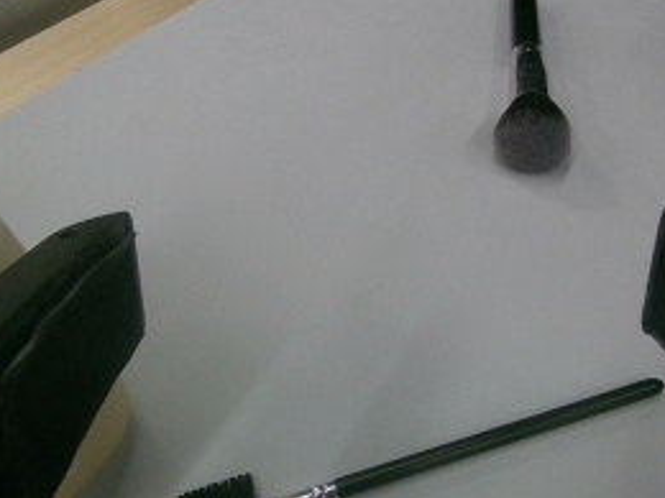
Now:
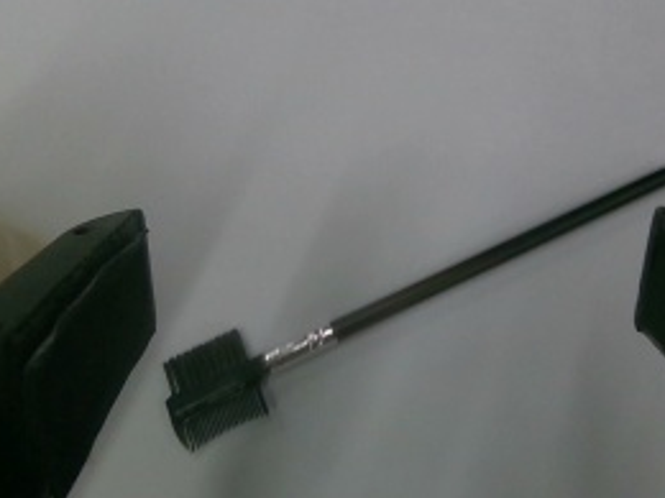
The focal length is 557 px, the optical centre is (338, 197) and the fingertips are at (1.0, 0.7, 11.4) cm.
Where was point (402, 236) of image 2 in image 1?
[409, 408]
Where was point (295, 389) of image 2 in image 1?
out of view
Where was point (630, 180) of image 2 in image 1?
[617, 386]
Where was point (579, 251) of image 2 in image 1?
[567, 447]
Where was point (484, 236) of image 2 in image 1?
[482, 420]
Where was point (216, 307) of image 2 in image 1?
[236, 451]
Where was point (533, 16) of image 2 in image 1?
[535, 243]
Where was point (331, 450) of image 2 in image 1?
out of view
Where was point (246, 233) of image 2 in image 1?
[274, 388]
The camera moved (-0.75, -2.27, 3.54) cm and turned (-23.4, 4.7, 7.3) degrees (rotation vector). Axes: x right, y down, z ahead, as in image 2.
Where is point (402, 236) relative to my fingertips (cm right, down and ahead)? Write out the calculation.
Match in image 1: (409, 408)
Lens distortion: small
Without the rotation = (409, 408) rotated by (23.4, -4.7, -7.3) degrees = (370, 164)
Shift in y = 164 − 236 = -72 px
Pixels from centre = 164 − 197 = -33 px
Depth = (focal length × move down − pixels from centre × move ahead) ÷ shift = (557 × (-2.27) − (-33) × 3.54) ÷ (-72) = (-1264.39 − (-116.82)) ÷ (-72) = -1147.57 ÷ (-72) = 15.9 cm
Right of the camera = (x − centre x) × depth ÷ focal length = (402 − 338) × 15.9 ÷ 557 = 1.8 cm
Down from the camera = (y − centre y) × depth ÷ focal length = (236 − 197) × 15.9 ÷ 557 = 1.1 cm
From the fingertips = (right, down, depth) − fingertips = (1.8, 1.1, 15.9) − (1.0, 0.7, 11.4) = (0.8, 0.4, 4.5) cm
Between the fingers? no
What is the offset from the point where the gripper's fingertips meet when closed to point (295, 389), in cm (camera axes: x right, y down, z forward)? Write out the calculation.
Match in image 1: out of view, so can't triangulate
Depth by eye ≈ 15.3 cm
Right of the camera = (x − centre x) × depth ÷ focal length = (295 − 338) × 15.3 ÷ 557 = -1.2 cm
Down from the camera = (y − centre y) × depth ÷ focal length = (389 − 197) × 15.3 ÷ 557 = 5.3 cm
From the fingertips = (right, down, depth) − fingertips = (-1.2, 5.3, 15.3) − (1.0, 0.7, 11.4) = (-2.2, 4.6, 3.9) cm
Between the fingers? no
